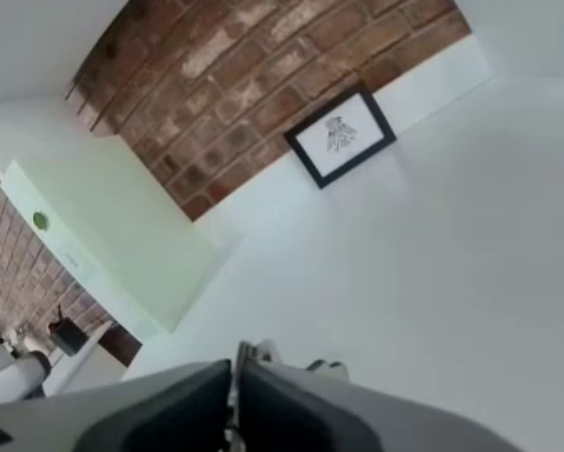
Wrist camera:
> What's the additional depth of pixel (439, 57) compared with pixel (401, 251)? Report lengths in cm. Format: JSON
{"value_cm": 15.5}
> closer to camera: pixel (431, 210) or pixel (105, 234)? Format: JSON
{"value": "pixel (431, 210)"}
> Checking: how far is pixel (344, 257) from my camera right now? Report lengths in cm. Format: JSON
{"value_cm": 23.8}
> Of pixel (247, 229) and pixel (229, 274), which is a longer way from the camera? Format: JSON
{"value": "pixel (247, 229)"}
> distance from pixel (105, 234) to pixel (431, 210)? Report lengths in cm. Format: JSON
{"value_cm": 38.2}
